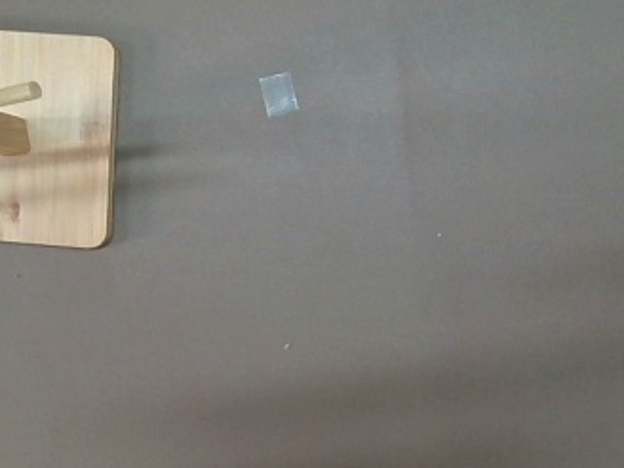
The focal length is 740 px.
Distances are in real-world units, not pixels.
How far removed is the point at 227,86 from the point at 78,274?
188mm

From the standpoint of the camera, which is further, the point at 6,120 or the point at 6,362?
the point at 6,362

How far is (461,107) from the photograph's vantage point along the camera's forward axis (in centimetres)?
56.6

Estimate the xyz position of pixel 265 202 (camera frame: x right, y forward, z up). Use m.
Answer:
(-0.036, 0.576, 0.023)

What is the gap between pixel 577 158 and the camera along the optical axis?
561 millimetres

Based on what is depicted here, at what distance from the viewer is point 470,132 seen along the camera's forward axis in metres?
0.565

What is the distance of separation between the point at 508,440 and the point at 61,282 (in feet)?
1.232

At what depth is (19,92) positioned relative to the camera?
416mm

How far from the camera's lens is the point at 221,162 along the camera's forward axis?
1.895 ft

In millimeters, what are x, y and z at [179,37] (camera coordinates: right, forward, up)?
(-100, 579, 148)

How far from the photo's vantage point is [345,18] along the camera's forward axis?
22.46 inches

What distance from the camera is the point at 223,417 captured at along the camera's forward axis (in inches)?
22.79

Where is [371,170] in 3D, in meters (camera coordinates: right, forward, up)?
(0.046, 0.570, 0.047)

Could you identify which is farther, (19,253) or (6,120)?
(19,253)

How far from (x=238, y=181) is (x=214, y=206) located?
27 mm

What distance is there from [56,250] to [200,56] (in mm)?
189

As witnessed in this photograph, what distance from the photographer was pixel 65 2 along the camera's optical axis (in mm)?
584

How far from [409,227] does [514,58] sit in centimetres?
14.7

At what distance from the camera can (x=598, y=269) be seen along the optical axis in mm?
560

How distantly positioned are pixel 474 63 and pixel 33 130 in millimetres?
339
